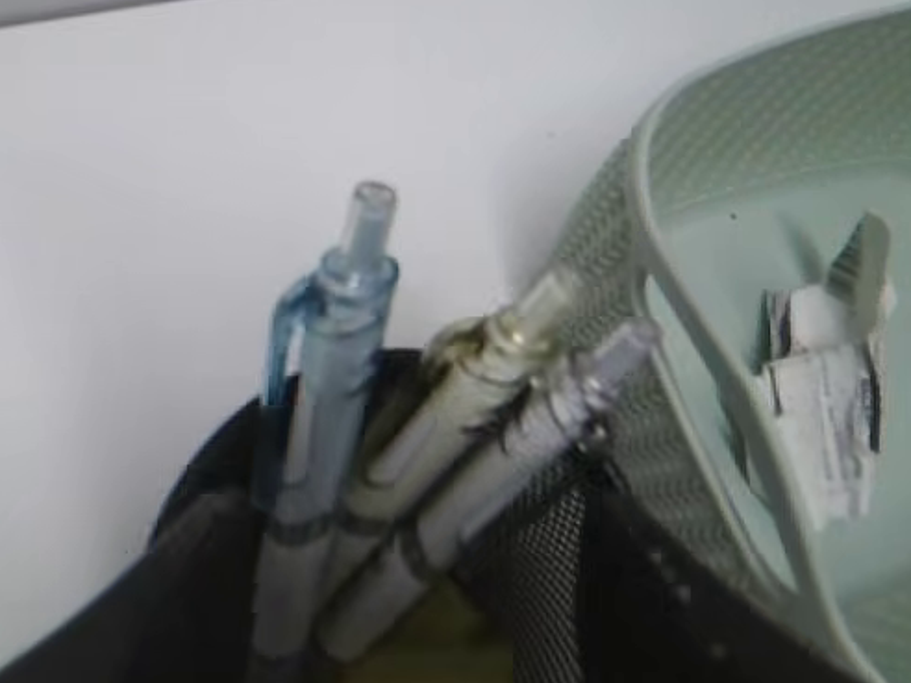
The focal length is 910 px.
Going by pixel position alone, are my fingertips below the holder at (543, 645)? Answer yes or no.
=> No.
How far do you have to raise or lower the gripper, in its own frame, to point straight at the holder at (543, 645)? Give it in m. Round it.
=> 0.04 metres down.
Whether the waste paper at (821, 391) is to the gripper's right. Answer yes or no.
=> Yes.
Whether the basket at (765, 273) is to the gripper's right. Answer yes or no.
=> Yes.
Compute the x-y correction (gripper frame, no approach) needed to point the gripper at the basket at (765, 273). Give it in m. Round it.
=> 0.12 metres to the right; 0.02 metres down.
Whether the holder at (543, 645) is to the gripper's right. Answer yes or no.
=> Yes.
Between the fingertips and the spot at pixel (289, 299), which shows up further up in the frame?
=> The spot at pixel (289, 299).
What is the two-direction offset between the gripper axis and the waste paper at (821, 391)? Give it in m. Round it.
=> 0.12 metres to the right; 0.04 metres down.
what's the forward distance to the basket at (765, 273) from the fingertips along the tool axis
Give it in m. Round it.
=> 0.18 metres.
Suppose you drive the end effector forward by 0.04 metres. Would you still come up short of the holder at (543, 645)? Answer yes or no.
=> No.
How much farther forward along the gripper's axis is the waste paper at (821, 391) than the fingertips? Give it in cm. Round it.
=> 14 centimetres.
